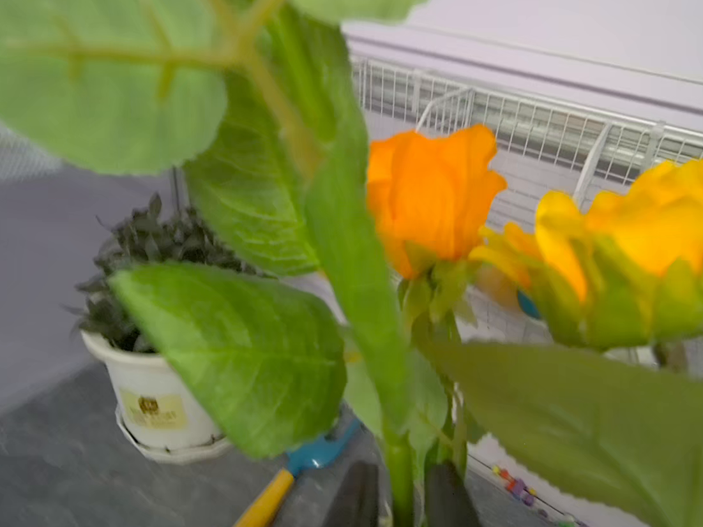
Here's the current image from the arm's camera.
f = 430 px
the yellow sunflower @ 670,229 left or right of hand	right
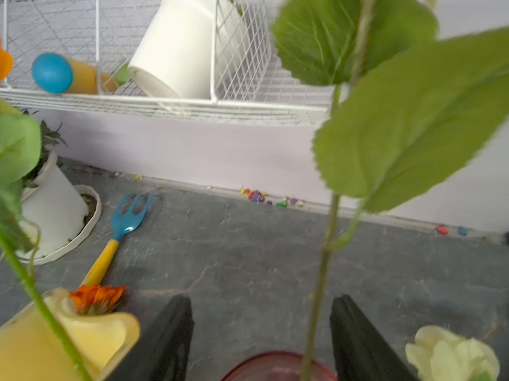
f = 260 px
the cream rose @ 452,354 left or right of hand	right
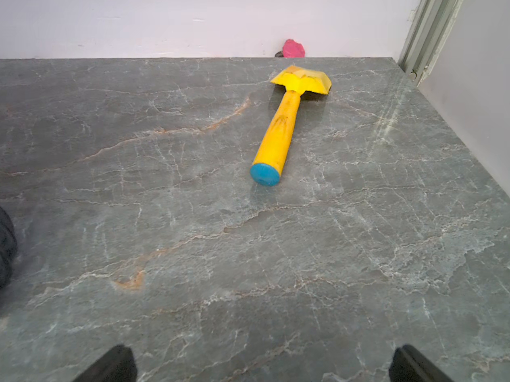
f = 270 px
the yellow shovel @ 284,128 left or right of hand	right
